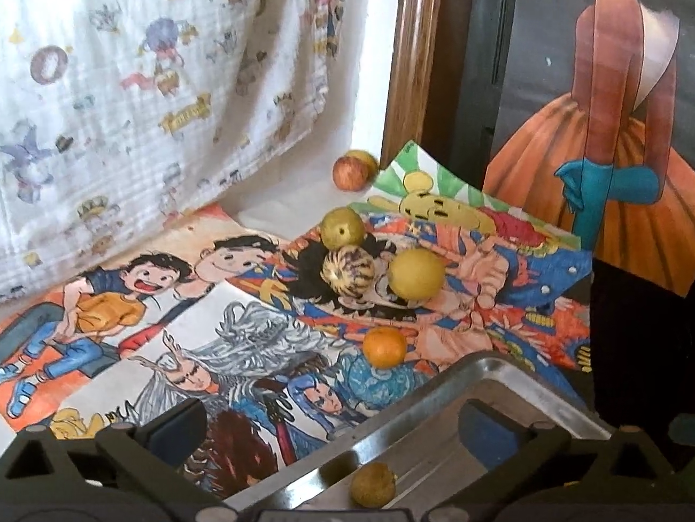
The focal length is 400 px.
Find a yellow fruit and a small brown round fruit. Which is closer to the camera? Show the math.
Yellow fruit: pixel (416, 271), depth ≈ 38.8 cm
Small brown round fruit: pixel (372, 486), depth ≈ 21.2 cm
Depths: 21.2 < 38.8
Answer: small brown round fruit
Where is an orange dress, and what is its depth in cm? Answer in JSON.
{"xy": [660, 242], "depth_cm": 67.5}
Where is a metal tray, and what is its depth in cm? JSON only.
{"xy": [414, 435], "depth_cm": 26.7}
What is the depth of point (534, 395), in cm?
29.5
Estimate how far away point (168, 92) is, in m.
0.343
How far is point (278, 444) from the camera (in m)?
0.253
